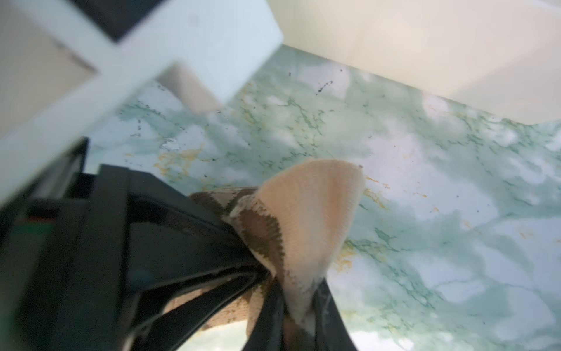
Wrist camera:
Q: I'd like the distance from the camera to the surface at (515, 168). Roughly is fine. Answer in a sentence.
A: The depth is 14 cm.
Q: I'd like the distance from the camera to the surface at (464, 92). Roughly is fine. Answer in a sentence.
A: The depth is 13 cm.
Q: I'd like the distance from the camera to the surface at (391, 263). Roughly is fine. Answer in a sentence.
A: The depth is 14 cm.
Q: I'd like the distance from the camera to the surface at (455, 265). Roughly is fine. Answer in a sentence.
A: The depth is 14 cm.
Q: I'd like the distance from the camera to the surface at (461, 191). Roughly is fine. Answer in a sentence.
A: The depth is 14 cm.
